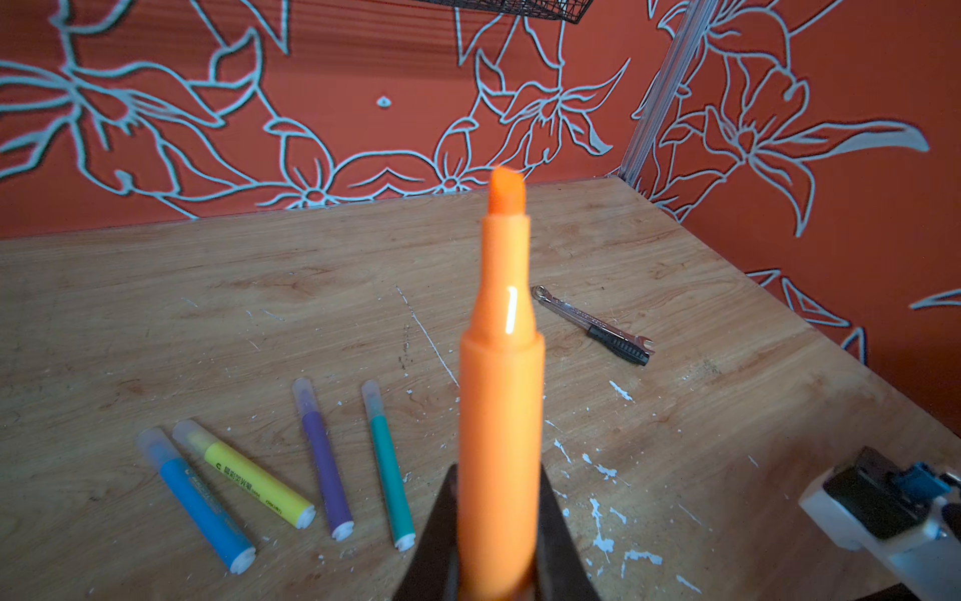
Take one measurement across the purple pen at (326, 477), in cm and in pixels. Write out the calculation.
True span ~ 13.6 cm
Opposite edges: (297, 379), (345, 538)
Span in the image = sqrt((345 - 297)**2 + (538 - 379)**2) = 166 px
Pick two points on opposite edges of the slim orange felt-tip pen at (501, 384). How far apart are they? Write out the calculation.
True span ~ 1.4 cm
Opposite edges: (460, 383), (542, 385)
Span in the image = sqrt((542 - 460)**2 + (385 - 383)**2) = 82 px
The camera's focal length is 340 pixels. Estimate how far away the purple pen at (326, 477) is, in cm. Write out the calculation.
Distance from the camera = focal length * true span / span in the image = 340 * 13.6 / 166 = 27.9 cm
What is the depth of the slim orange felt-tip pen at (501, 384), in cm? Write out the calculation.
Distance from the camera = focal length * true span / span in the image = 340 * 1.4 / 82 = 5.8 cm
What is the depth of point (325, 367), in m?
0.340
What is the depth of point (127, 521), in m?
0.235
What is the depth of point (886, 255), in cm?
49.0
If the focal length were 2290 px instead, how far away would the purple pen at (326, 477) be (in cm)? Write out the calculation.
Distance from the camera = focal length * true span / span in the image = 2290 * 13.6 / 166 = 187.6 cm
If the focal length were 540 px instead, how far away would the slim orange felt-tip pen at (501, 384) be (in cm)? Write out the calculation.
Distance from the camera = focal length * true span / span in the image = 540 * 1.4 / 82 = 9.2 cm
